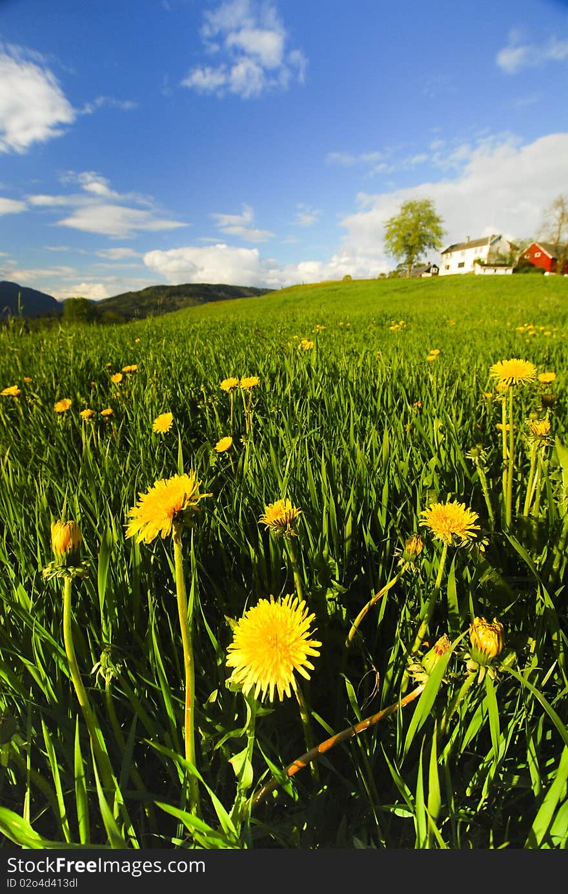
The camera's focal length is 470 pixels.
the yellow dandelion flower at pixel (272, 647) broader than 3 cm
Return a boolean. True
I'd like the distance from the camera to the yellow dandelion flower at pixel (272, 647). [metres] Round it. ~0.21 m
